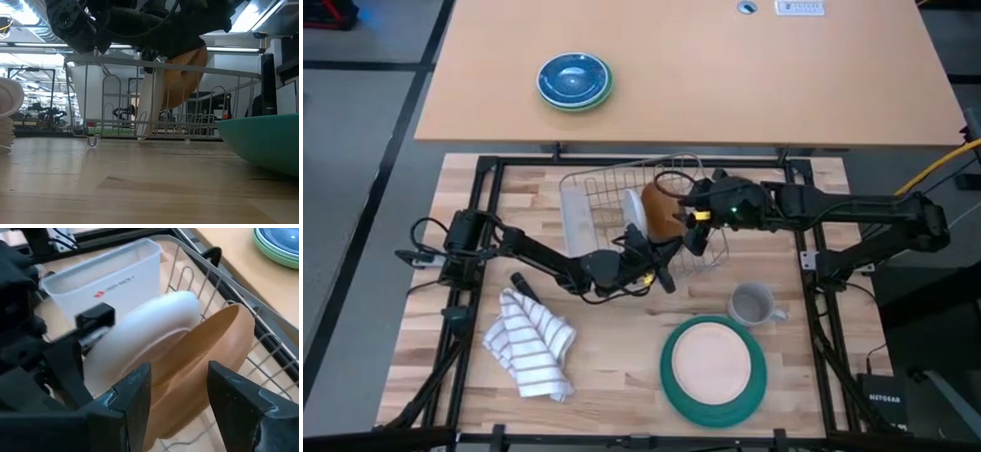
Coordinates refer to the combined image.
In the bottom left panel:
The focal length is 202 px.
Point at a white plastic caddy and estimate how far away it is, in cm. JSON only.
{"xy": [109, 275], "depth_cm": 30.0}
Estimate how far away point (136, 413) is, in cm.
7.0
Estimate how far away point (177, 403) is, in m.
0.113
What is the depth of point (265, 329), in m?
0.439
